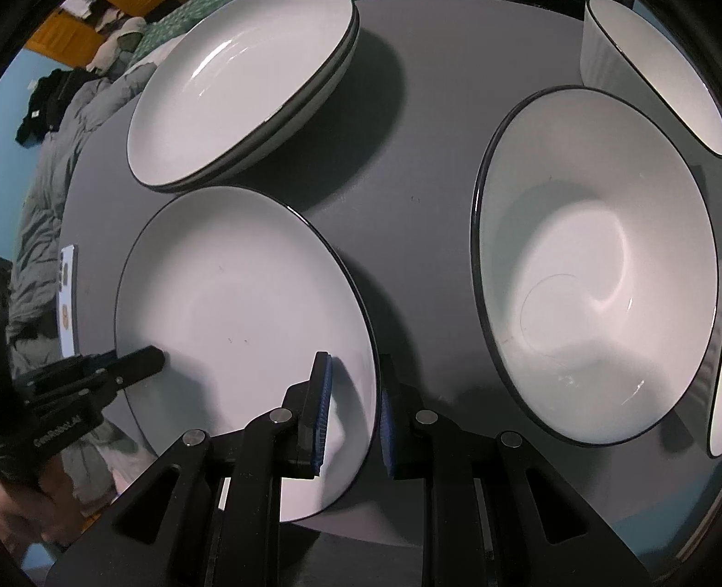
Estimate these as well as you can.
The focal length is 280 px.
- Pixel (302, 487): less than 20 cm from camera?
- Yes
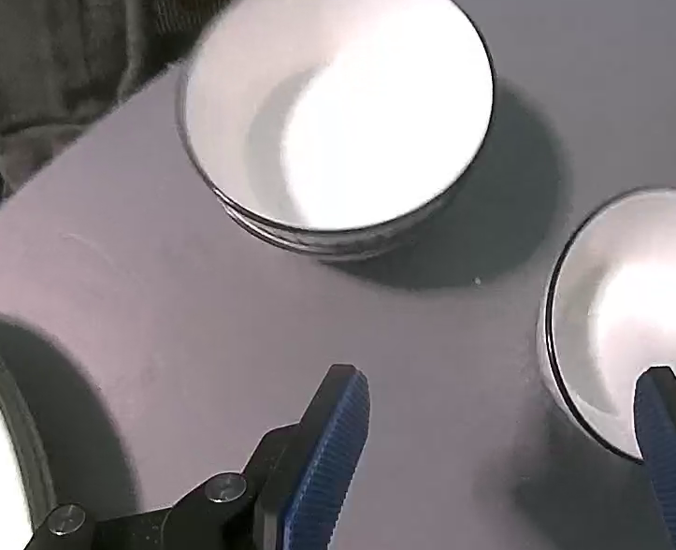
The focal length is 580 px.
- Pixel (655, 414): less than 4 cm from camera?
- No
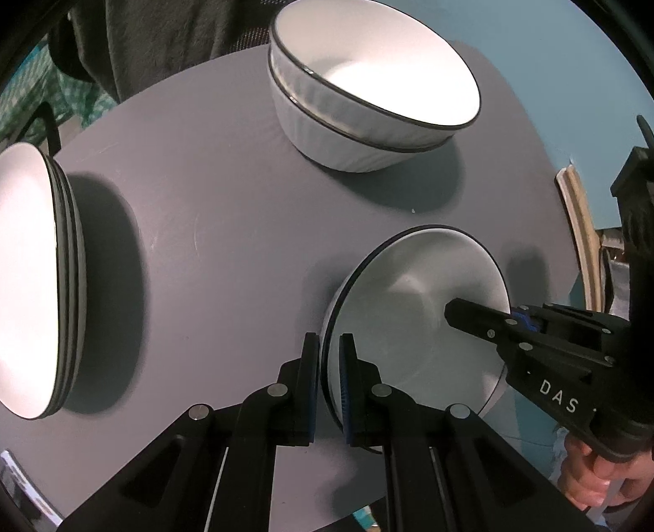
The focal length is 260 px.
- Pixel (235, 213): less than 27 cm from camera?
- Yes
